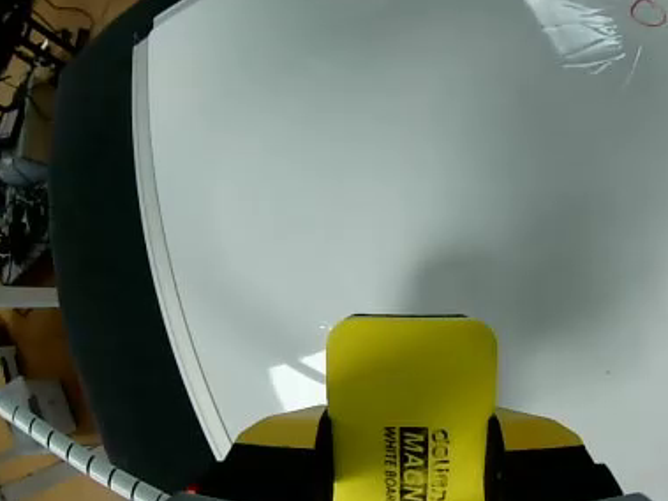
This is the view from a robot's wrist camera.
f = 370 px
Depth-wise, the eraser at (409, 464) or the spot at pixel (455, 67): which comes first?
eraser at (409, 464)

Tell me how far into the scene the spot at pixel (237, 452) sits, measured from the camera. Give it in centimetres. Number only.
7.6

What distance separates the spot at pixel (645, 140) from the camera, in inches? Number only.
6.0

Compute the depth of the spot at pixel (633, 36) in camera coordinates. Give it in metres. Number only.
0.158

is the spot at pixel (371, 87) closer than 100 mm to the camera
No

